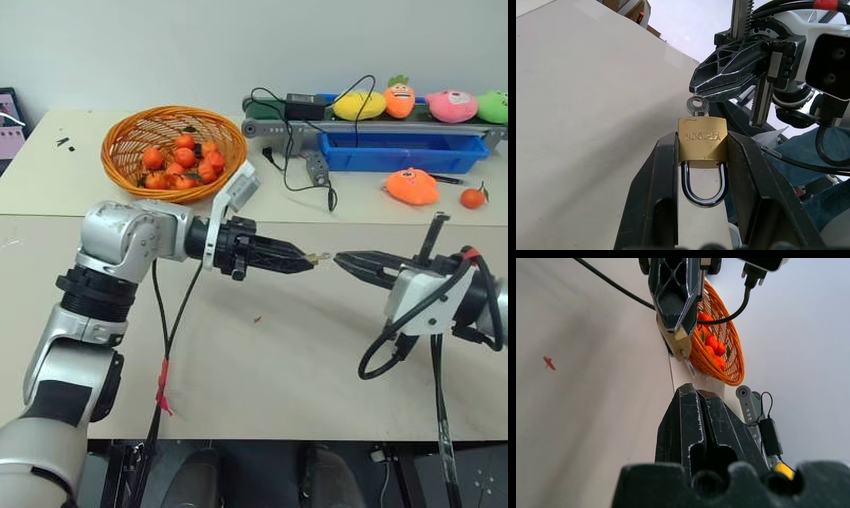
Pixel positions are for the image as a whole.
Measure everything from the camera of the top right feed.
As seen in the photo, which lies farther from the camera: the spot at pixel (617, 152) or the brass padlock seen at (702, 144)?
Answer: The spot at pixel (617, 152) lies farther out.
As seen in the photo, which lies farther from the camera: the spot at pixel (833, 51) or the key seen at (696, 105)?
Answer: The spot at pixel (833, 51) lies farther out.
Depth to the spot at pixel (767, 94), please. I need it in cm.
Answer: About 16.5cm from the camera.
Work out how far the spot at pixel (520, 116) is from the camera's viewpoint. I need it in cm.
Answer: It's 22.3cm away.
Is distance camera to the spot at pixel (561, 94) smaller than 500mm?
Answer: Yes.
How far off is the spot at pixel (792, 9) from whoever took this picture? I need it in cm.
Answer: Close to 16.1cm.
